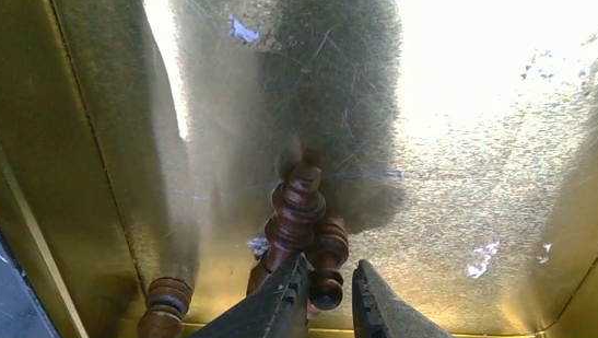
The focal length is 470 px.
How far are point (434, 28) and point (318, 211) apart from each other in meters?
0.062

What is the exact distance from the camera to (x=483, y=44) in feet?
0.385

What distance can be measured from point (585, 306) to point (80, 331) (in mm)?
172

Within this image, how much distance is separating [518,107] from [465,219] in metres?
0.043

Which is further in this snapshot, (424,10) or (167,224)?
(167,224)

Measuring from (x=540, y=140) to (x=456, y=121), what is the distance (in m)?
0.026

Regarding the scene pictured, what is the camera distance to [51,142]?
11.6 centimetres

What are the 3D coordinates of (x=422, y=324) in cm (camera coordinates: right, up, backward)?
(2.4, -3.0, -8.8)

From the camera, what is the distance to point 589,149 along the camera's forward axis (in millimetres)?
133

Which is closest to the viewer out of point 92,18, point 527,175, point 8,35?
point 8,35

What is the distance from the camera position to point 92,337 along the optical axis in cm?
14.0

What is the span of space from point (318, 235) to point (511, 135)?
0.066m

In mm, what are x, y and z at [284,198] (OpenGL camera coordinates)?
(-4, -9, -145)

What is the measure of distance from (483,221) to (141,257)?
12.2cm

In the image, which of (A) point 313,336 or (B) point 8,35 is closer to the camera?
(B) point 8,35

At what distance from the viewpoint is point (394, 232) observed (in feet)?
0.524

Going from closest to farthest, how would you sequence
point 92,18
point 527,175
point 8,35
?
point 8,35 < point 92,18 < point 527,175

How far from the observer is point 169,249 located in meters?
0.171

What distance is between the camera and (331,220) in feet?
0.516

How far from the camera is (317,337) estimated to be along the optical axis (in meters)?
0.193

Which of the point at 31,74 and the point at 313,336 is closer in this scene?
the point at 31,74

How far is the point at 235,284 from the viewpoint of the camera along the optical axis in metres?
0.182

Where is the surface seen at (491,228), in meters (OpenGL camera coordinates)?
(0.065, -0.020, -0.155)
